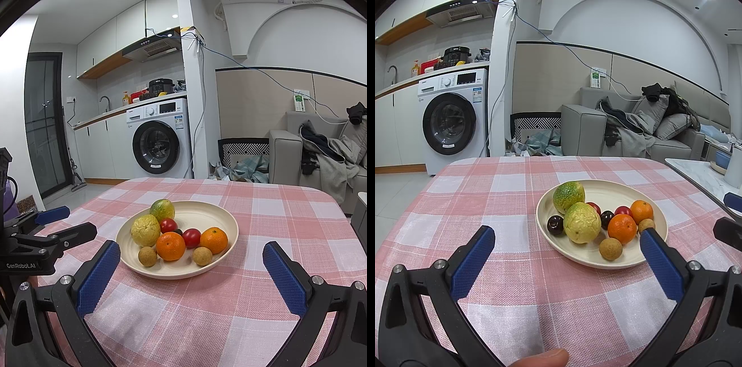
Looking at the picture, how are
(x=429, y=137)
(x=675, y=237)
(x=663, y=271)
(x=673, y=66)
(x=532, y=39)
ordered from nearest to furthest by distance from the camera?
(x=663, y=271) → (x=675, y=237) → (x=429, y=137) → (x=532, y=39) → (x=673, y=66)

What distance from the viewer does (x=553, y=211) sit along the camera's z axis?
0.892ft

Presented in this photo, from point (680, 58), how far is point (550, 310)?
9.249 feet

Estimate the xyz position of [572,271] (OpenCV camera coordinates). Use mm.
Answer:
(16, 102, 184)

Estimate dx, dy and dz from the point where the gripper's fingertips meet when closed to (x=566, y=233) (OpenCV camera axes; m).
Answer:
(0.003, 0.031, 0.076)

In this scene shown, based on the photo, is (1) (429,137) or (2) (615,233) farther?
(1) (429,137)

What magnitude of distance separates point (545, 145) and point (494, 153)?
0.544 m

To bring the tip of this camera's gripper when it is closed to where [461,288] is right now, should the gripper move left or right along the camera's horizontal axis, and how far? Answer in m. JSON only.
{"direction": "left", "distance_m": 0.053}

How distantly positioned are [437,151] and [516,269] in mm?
1392

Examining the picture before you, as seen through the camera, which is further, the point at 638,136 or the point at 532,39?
the point at 532,39

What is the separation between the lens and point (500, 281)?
164 mm

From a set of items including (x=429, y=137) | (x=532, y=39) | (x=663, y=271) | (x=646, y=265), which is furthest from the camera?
(x=532, y=39)

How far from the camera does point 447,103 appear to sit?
0.999m

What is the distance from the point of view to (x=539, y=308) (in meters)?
0.139

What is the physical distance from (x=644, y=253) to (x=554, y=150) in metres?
1.583

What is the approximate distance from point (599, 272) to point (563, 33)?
1.996 m

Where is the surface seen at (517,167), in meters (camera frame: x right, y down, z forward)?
(-0.104, -0.040, 0.429)

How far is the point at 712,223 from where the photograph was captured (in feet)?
0.801

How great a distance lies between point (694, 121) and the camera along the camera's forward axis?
1.186 metres

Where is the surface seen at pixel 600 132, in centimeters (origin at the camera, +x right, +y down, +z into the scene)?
(27.7, -33.4, 108.8)

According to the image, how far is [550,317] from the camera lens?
13.1cm

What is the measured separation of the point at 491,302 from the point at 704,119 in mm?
2969

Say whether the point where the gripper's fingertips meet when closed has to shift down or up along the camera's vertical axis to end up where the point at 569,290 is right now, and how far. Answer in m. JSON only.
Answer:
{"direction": "down", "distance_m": 0.085}

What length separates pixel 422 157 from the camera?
1.197 meters

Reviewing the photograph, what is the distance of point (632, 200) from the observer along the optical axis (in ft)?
0.974

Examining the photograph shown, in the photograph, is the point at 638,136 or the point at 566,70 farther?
the point at 566,70

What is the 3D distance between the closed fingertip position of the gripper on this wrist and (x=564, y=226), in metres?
0.084
